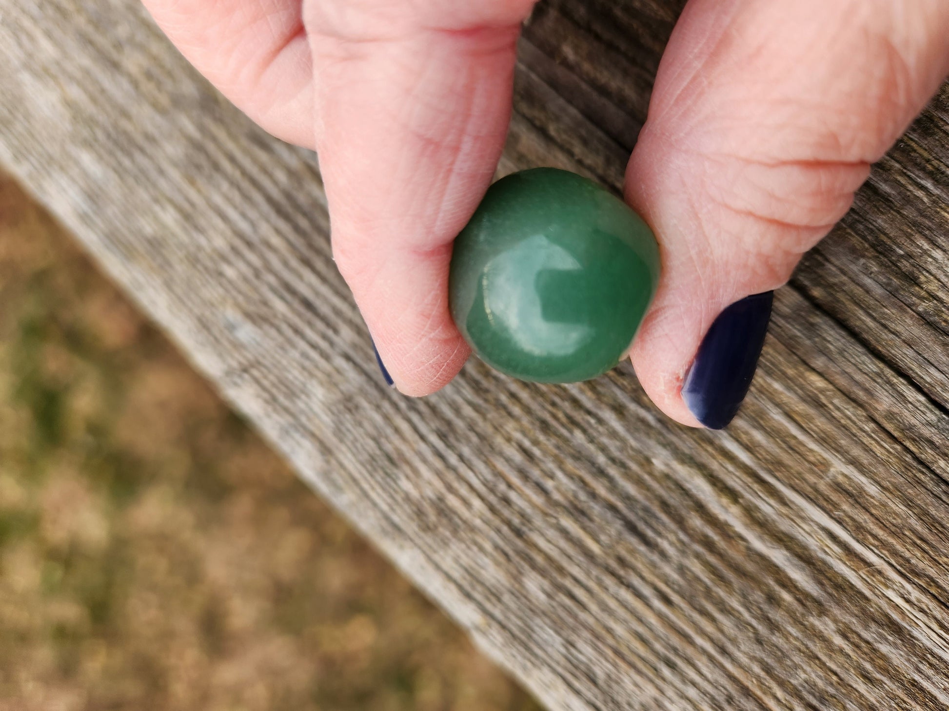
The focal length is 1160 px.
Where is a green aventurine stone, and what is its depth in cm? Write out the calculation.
Location: (552, 277)
Edge pixels: (527, 379), (577, 176)
Apparent size = √((577 - 527)² + (379 - 176)²) = 209 px
Physical size ≈ 2.3 cm
Distance = focal length × physical size / apparent size = 1160 × 2.3 / 209 = 12.8 cm
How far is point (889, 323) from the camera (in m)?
0.14
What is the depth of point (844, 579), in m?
0.15
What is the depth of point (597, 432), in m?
0.15
